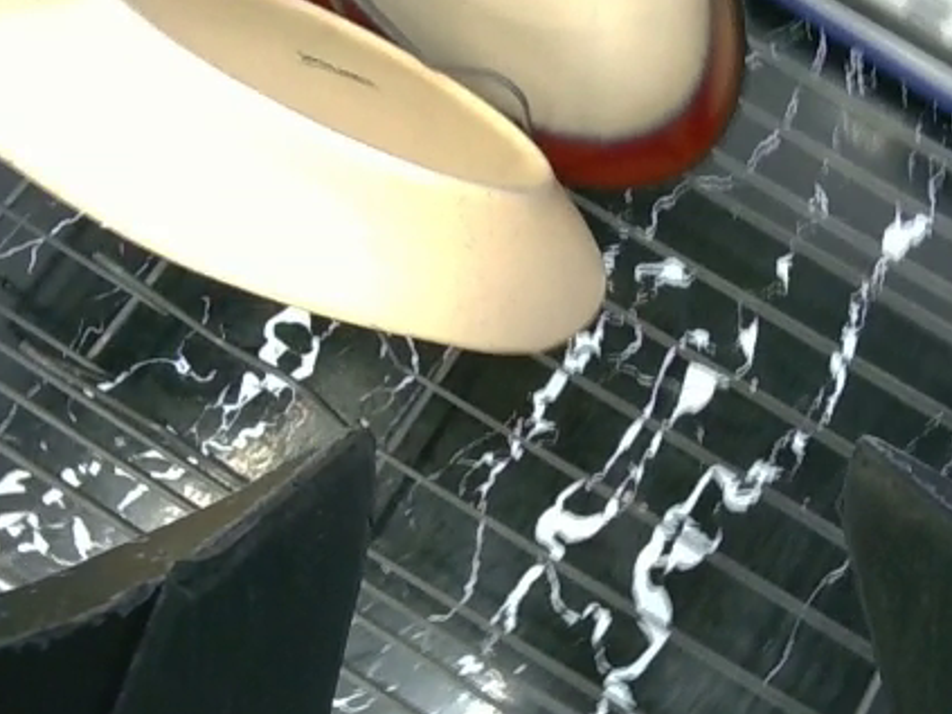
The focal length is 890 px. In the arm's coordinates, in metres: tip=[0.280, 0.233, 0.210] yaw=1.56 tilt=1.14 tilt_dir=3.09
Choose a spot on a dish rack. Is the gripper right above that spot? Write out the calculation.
Dish rack: pixel (608, 656)
Going straight down, the gripper lands at: (567, 522)
Gap right in the picture ~ 0.016 m
Gap up in the picture ~ -0.049 m
Picture right, in the arm's axes = (cos(yaw), sin(yaw)) = (cos(1.56), sin(1.56)) = (0.011, 1.000)
Picture up, in the arm's axes = (-sin(yaw), cos(yaw)) = (-1.000, 0.011)
Move = gap right * picture right + gap up * picture up = 0.016 * (0.011, 1.000) + (-0.049) * (-1.000, 0.011) = (0.049, 0.015) m
Target = tip + move = (0.280, 0.233) + (0.049, 0.015) = (0.329, 0.248) m
Distance to move = sqrt(0.049**2 + 0.015**2) = 0.051 m
Lined up (within 0.02 m)? 0.051 >= 0.02, so no
